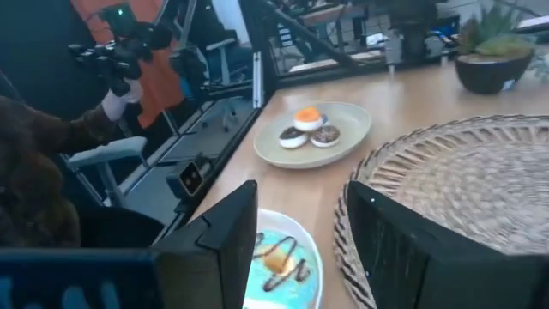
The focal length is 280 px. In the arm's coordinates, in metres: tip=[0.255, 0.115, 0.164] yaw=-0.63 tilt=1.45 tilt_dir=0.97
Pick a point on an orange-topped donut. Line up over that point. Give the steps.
Orange-topped donut: pixel (306, 116)
Spot straight below the gripper: below the image
Offset right in the image ≈ 0.022 m
Offset up in the image ≈ 0.348 m
Image right, in the arm's axes = (cos(yaw), sin(yaw)) = (cos(-0.63), sin(-0.63)) = (0.808, -0.589)
Image up, in the arm's axes = (-sin(yaw), cos(yaw)) = (0.589, 0.808)
Move = offset right · image right + offset up · image up = 0.022 · (0.808, -0.589) + 0.348 · (0.589, 0.808) = (0.223, 0.268) m
Target = tip + move = (0.255, 0.115) + (0.223, 0.268) = (0.478, 0.383) m
Distance to move = √(0.223² + 0.268²) = 0.349 m
Lined up to begin with (within 0.02 m)? 0.349 ≥ 0.02, so no
